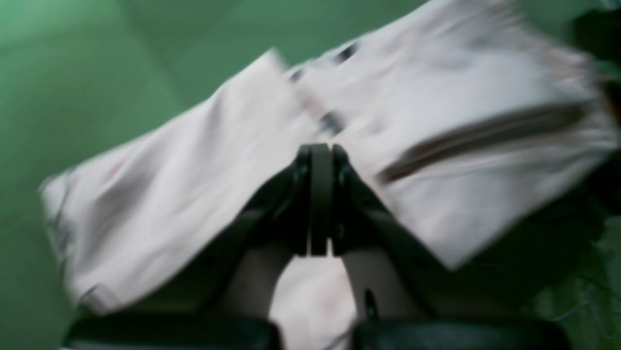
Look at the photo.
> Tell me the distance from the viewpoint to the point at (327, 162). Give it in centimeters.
About 10.3 cm from the camera.
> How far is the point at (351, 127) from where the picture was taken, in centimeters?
Close to 21.5 cm.
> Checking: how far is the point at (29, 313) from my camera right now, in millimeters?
Roughly 184 mm from the viewpoint.
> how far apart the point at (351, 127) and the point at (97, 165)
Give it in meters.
It's about 0.196 m.
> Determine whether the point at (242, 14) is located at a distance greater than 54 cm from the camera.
No.
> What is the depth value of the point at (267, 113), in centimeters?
I'd estimate 21.7 cm.
